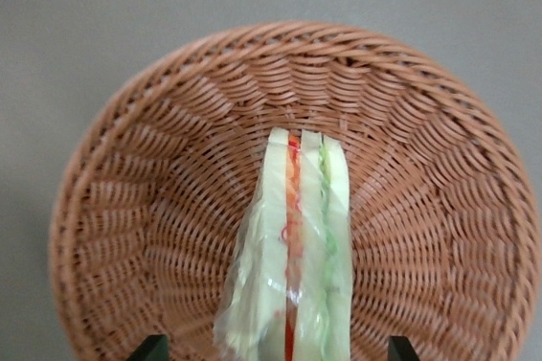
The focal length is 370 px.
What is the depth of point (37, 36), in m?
0.244
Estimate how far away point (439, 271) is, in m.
0.263
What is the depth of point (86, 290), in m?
0.232
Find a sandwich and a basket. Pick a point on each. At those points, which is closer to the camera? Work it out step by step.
Sandwich: pixel (292, 274), depth: about 16.5 cm
Basket: pixel (144, 179), depth: about 24.3 cm
Compare the depths: 16.5 < 24.3
Closer: sandwich
